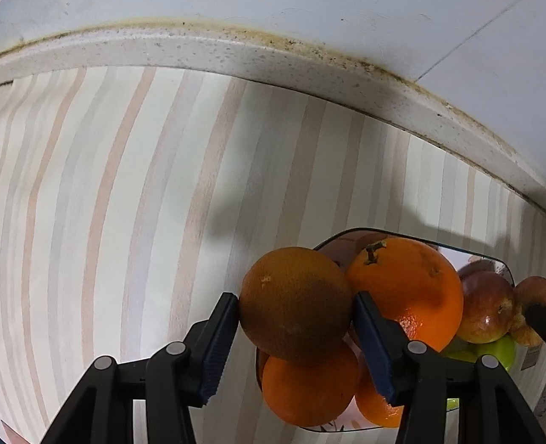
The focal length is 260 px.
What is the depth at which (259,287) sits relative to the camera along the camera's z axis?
99 millimetres

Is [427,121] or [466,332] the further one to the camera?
[427,121]

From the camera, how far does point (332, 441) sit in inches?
6.68

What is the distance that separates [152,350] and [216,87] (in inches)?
7.96

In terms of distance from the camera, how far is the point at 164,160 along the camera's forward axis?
0.562 ft

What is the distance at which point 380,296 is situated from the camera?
115 millimetres

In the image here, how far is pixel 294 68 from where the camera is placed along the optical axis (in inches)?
6.32

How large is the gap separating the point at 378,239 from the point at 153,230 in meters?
0.151

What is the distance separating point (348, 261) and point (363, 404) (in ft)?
0.332

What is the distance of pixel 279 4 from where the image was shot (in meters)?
0.114

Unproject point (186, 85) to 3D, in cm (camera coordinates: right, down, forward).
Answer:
(-6.9, -10.6, 17.6)

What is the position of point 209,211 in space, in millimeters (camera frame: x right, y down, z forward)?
(-43, -7, 173)

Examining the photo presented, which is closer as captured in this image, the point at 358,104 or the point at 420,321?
the point at 420,321

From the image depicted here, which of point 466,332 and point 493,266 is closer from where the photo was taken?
point 466,332

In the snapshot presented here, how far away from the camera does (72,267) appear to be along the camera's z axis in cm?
15.6

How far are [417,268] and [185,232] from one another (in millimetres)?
144

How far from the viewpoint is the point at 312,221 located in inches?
7.14
